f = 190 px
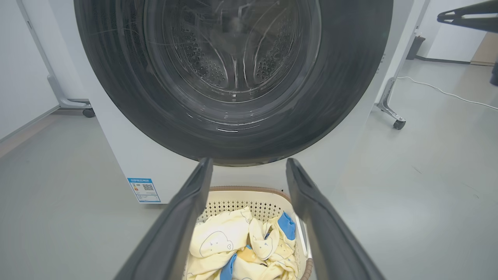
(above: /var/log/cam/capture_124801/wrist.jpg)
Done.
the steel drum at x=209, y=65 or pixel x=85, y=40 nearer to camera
pixel x=85, y=40
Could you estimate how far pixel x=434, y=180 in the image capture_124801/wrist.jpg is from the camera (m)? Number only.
0.716
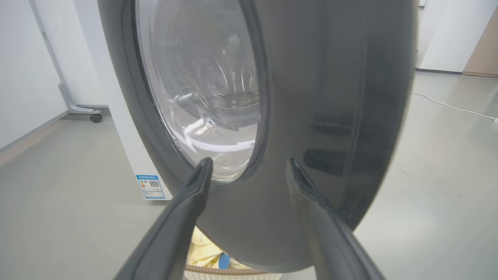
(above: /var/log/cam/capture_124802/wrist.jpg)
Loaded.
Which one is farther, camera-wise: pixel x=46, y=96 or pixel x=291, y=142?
pixel x=46, y=96
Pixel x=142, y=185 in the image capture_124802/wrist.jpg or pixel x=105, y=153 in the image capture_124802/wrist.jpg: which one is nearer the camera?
pixel x=142, y=185 in the image capture_124802/wrist.jpg
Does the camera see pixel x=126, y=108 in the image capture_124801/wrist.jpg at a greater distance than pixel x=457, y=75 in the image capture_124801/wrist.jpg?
no
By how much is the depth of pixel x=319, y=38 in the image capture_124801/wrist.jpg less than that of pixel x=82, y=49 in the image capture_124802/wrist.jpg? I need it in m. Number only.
0.632
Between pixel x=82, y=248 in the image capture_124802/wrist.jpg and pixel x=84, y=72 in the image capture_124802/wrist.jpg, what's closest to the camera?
pixel x=82, y=248 in the image capture_124802/wrist.jpg
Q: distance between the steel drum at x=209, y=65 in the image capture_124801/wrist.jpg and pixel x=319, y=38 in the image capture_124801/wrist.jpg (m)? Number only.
0.214
